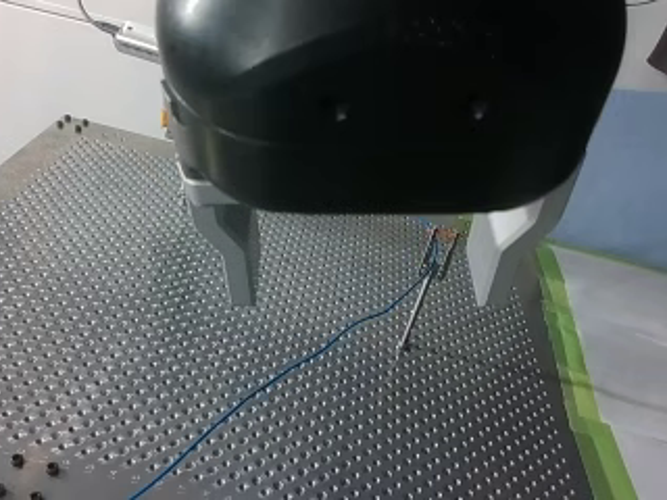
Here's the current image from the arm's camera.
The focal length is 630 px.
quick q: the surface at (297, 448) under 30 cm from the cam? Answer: No
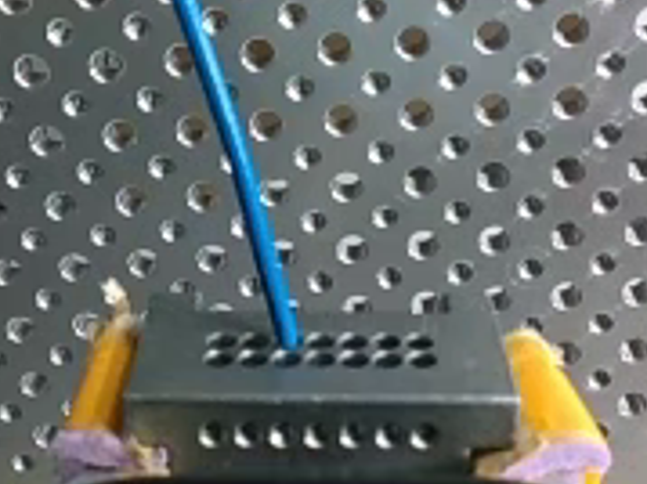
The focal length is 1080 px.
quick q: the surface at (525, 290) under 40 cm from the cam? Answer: Yes
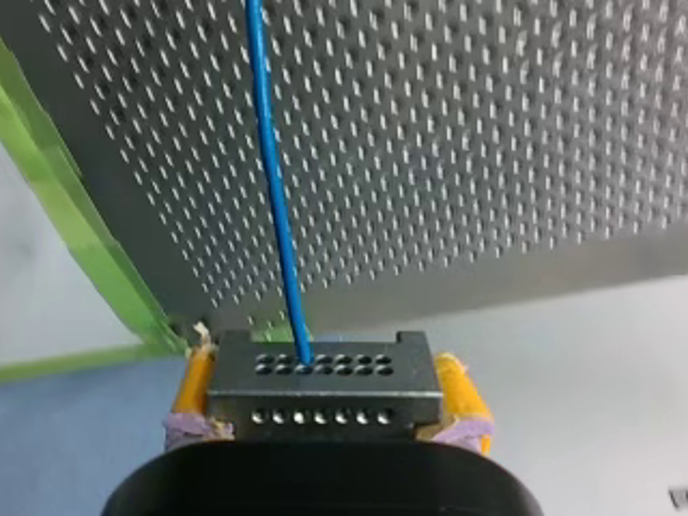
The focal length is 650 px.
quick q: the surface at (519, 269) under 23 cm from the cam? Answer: No
